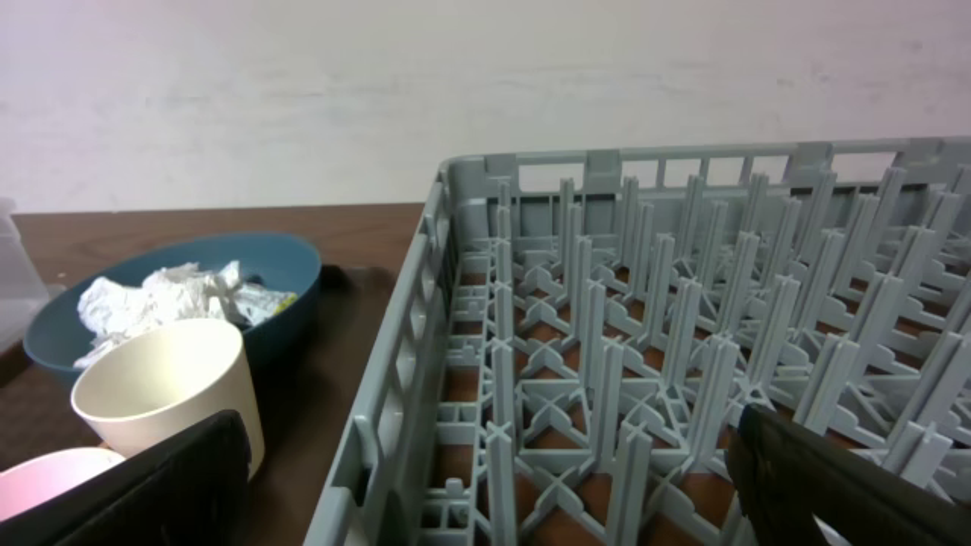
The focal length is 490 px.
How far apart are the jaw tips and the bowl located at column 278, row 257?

About 39.1 cm

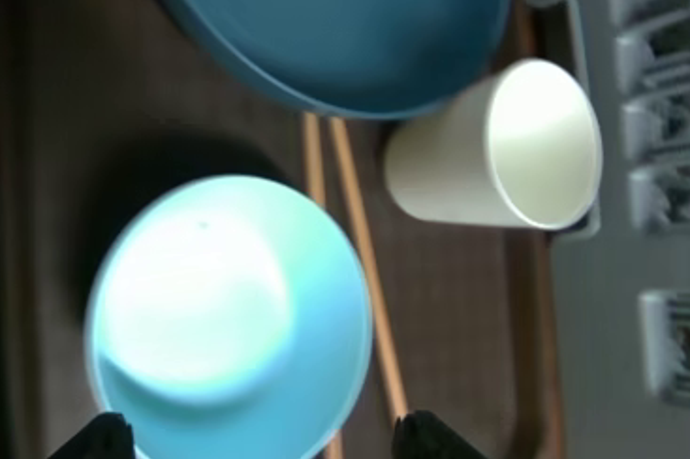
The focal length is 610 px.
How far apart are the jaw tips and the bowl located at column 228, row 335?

About 18.8 cm

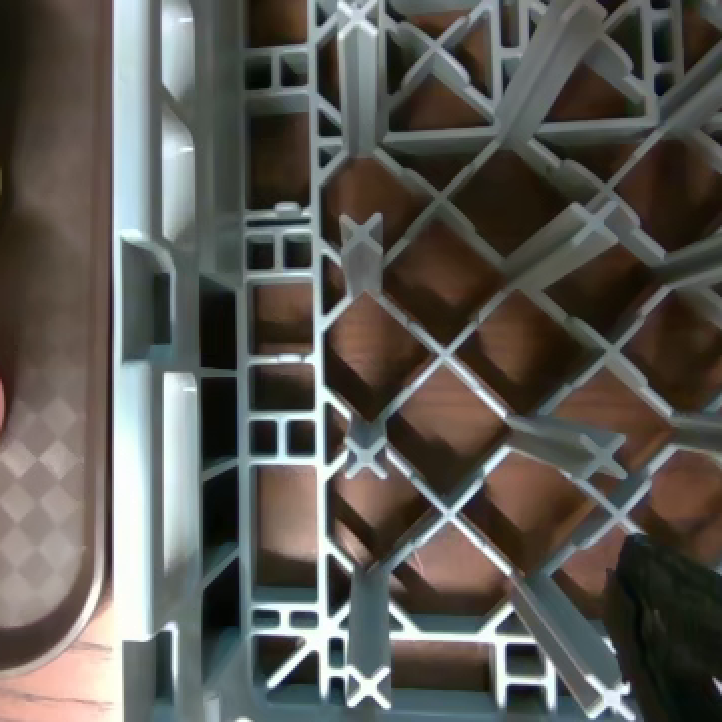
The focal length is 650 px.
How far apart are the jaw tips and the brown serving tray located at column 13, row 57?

About 25.8 cm

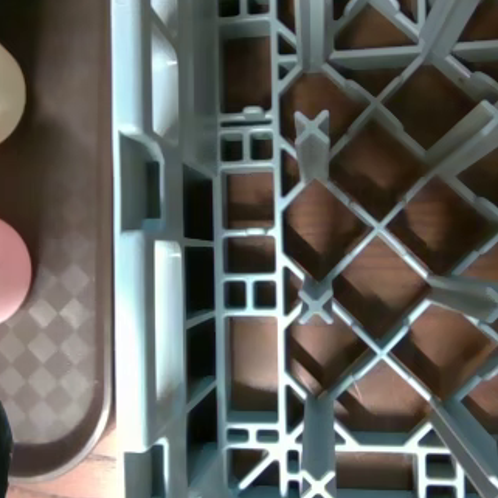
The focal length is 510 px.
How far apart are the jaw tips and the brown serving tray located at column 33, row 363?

About 19.5 cm

